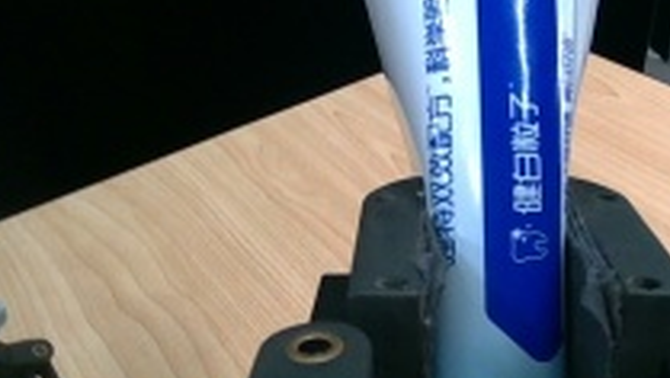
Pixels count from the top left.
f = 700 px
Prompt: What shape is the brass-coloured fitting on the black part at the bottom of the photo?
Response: It is a round ring with a hole in the middle.

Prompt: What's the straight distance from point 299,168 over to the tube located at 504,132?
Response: 37.6 centimeters

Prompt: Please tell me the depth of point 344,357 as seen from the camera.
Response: 6.7 centimeters

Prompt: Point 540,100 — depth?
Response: 7.9 centimeters

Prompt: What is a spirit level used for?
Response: It is used to check whether a surface is perfectly horizontal or vertical.

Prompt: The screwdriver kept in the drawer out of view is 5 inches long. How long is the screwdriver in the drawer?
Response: The screwdriver is 5 inches long.

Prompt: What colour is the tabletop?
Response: Light wood brown

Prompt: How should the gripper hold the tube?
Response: Gently, without squeezing hard

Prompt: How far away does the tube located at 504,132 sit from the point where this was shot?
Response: 8.0 centimeters

